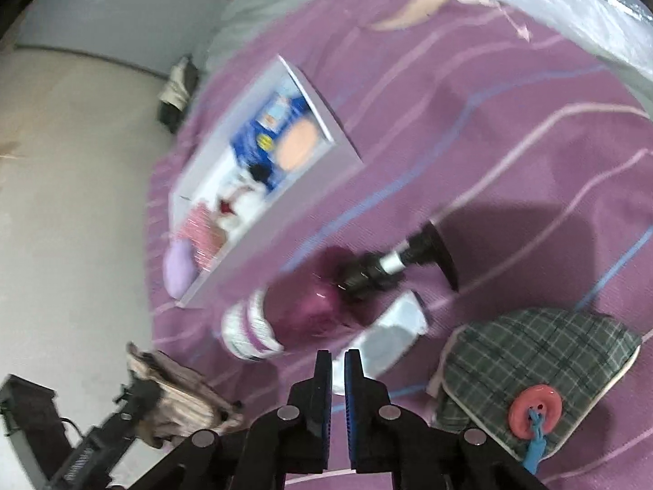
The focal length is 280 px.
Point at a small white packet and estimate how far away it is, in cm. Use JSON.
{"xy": [388, 335], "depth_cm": 14.9}
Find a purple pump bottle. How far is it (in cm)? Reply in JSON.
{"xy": [302, 308], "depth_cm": 16.0}
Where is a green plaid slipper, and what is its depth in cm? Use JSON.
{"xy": [542, 358], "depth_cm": 8.7}
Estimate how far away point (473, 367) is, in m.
0.105
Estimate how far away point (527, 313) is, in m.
0.103
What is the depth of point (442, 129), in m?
0.147
